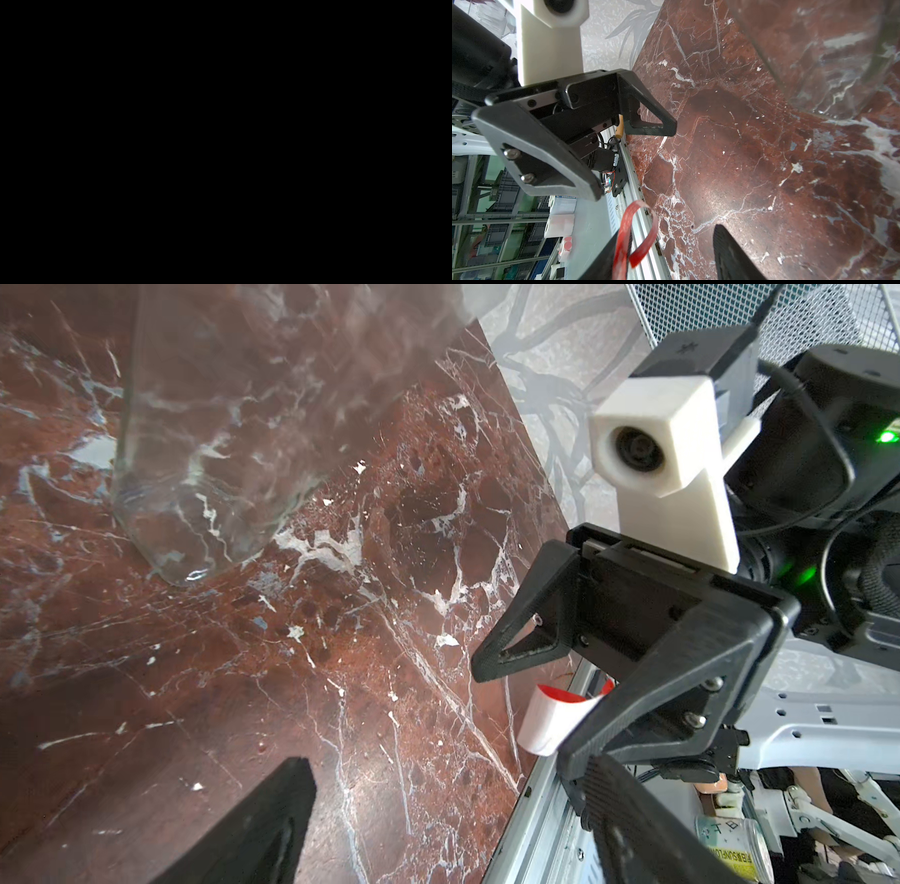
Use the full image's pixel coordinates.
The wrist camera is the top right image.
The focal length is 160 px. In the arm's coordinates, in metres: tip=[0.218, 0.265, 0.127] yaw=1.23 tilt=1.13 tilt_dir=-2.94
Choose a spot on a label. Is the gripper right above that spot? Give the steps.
Label: pixel (626, 228)
Going straight down, the gripper lands at: (755, 225)
Gap right in the picture ≈ -0.010 m
Gap up in the picture ≈ 0.002 m
Picture right, in the arm's axes = (cos(yaw), sin(yaw)) = (cos(1.23), sin(1.23)) = (0.334, 0.942)
Picture up, in the arm's axes = (-sin(yaw), cos(yaw)) = (-0.942, 0.334)
Move = gap right · picture right + gap up · picture up = -0.010 · (0.334, 0.942) + 0.002 · (-0.942, 0.334) = (-0.005, -0.009) m
New position = tip + move = (0.218, 0.265) + (-0.005, -0.009) = (0.213, 0.256) m
Length of the move = √((-0.005)² + (-0.009)²) = 0.010 m
Lined up (within 0.02 m)? 0.010 < 0.02, so yes
